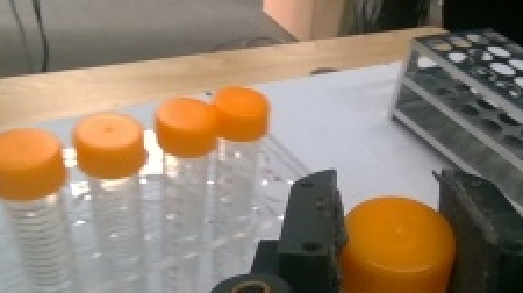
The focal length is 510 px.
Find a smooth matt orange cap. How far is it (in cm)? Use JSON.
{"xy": [110, 143], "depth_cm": 14.9}
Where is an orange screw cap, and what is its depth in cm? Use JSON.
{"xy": [240, 101], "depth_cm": 18.0}
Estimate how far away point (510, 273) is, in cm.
7.8
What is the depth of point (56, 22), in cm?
186.2
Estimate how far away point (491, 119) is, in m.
0.378
